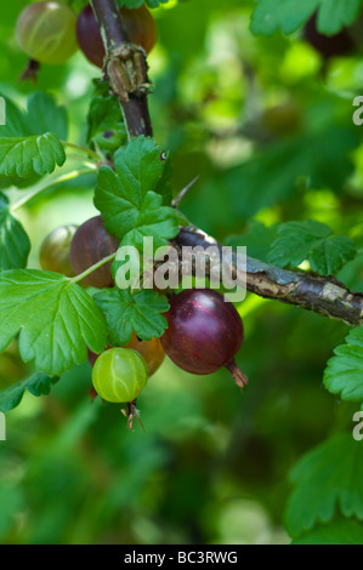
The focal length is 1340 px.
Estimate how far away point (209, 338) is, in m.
0.272
